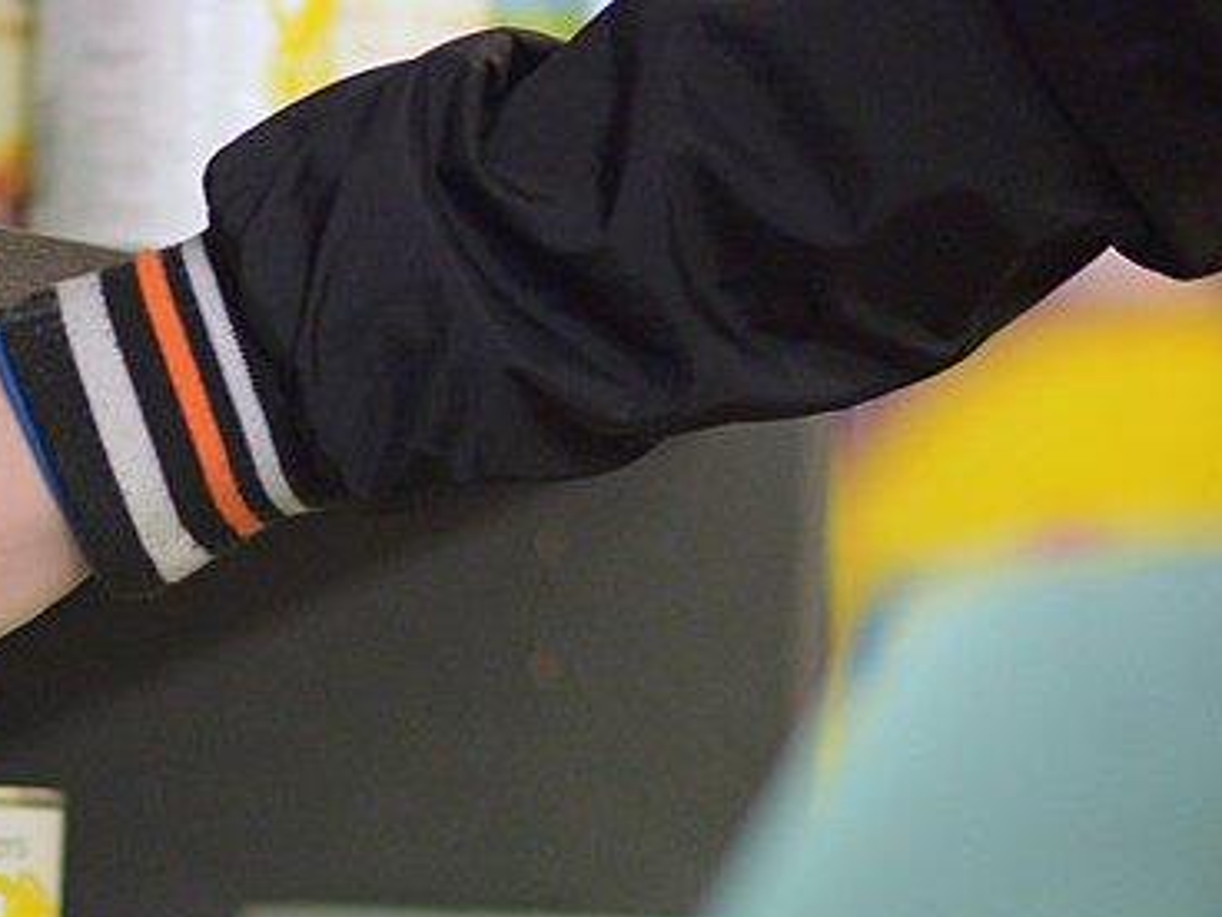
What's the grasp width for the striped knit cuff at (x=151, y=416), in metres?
0.07 meters.
